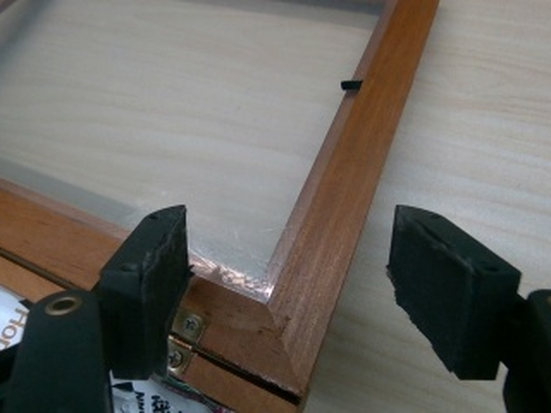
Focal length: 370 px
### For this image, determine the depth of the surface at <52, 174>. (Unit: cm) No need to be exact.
Around 19 centimetres

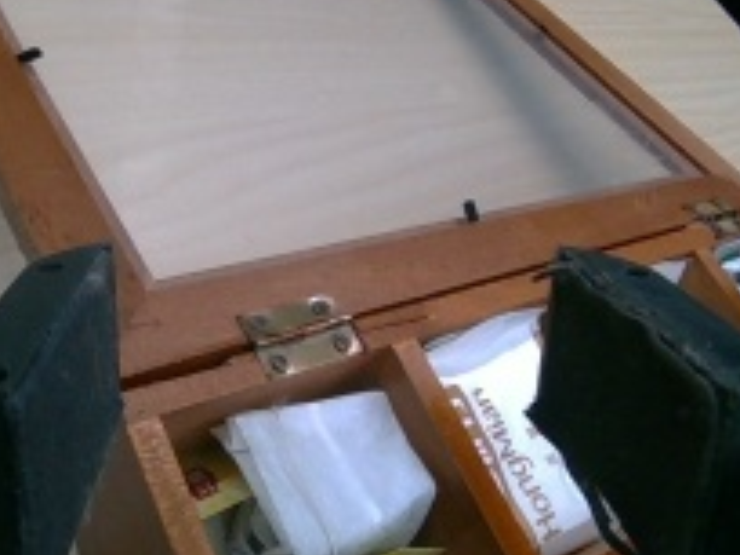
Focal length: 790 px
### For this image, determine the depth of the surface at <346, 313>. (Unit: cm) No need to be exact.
Around 17 centimetres

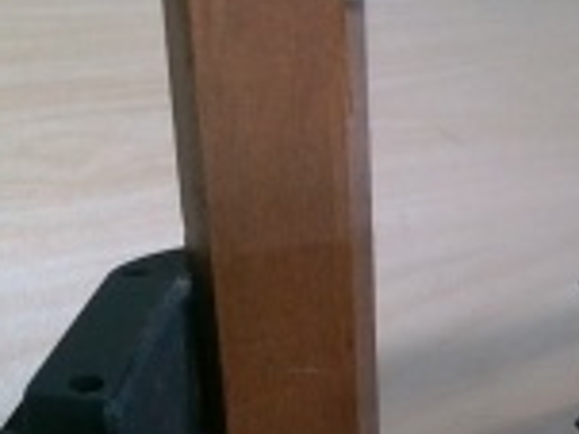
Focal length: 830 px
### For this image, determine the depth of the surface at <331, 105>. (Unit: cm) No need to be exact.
Around 9 centimetres

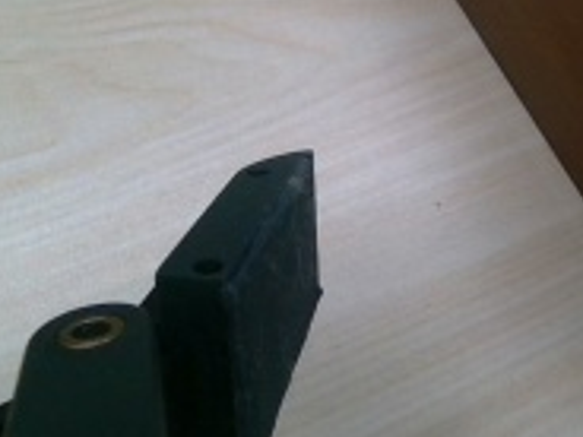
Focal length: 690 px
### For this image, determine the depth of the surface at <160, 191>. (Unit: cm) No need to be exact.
Around 17 centimetres

